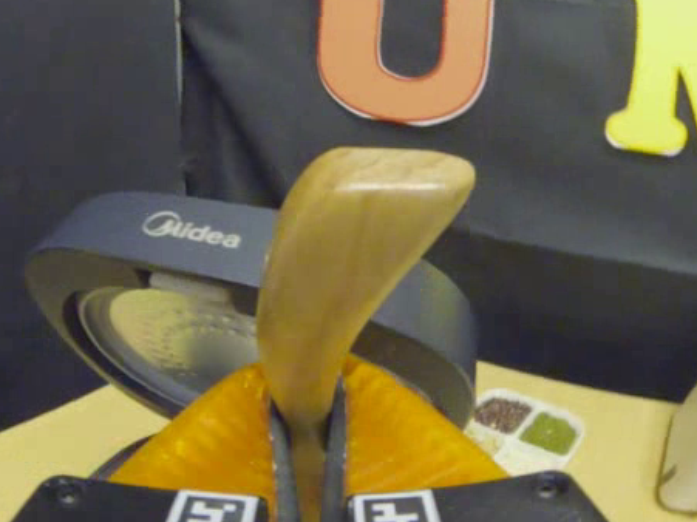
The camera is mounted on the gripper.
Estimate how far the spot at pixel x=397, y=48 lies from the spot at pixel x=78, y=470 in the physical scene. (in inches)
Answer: I'd say 31 inches.
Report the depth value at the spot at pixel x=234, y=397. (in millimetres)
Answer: Maybe 124 millimetres.
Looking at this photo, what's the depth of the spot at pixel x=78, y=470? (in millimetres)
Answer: About 469 millimetres from the camera.
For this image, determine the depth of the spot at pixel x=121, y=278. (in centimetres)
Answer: It's 17 centimetres away.
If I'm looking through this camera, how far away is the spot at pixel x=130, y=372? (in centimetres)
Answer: I'd say 29 centimetres.
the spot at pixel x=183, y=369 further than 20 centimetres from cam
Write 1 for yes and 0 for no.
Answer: 1
